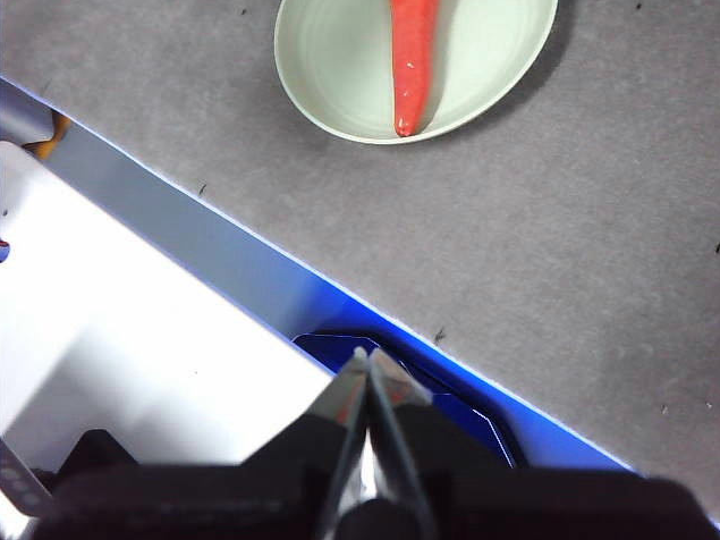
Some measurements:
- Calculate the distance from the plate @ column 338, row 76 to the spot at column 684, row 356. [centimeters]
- around 29.5 centimeters
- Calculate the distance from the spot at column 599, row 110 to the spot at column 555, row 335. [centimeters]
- around 14.4 centimeters
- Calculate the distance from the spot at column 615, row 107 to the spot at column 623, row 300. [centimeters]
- around 12.1 centimeters
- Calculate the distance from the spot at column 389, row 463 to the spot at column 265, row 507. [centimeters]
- around 4.8 centimeters
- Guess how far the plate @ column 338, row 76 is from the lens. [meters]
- around 0.388 meters
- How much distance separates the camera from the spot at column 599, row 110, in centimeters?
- around 31.9 centimeters
